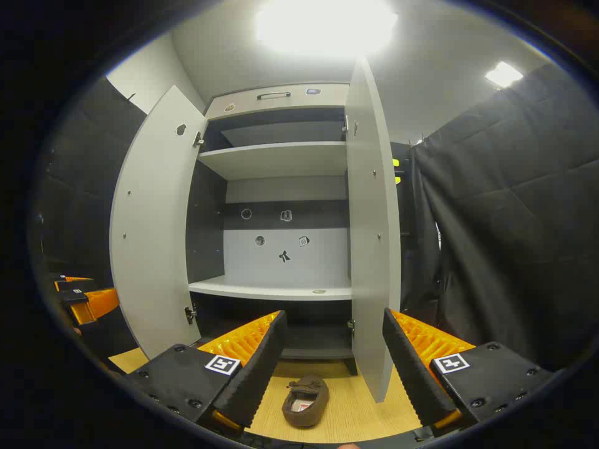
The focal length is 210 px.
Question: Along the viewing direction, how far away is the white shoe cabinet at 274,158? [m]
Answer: 0.631

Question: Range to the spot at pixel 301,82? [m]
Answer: 0.585

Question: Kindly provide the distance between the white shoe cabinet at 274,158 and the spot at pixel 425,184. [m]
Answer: 0.983

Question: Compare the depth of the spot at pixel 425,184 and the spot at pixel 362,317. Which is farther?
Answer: spot at pixel 425,184

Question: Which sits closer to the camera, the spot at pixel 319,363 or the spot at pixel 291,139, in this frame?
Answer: spot at pixel 319,363

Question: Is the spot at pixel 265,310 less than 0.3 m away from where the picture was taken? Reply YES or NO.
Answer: NO

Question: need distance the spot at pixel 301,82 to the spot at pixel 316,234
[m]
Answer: 0.691

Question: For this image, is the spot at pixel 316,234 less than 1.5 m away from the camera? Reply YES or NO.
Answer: YES

